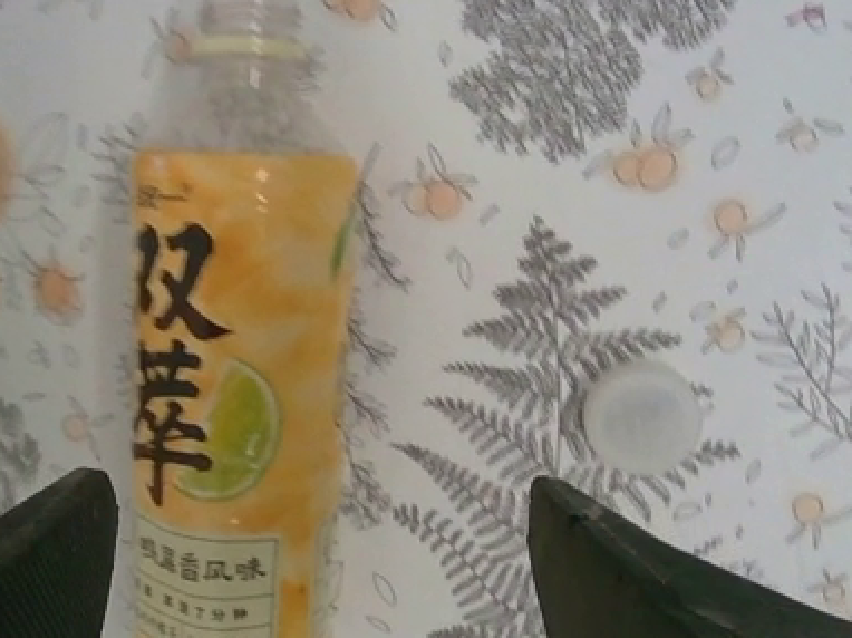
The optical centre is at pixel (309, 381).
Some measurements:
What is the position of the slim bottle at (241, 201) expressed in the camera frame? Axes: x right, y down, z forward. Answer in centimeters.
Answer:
-1.7, -4.4, 21.3
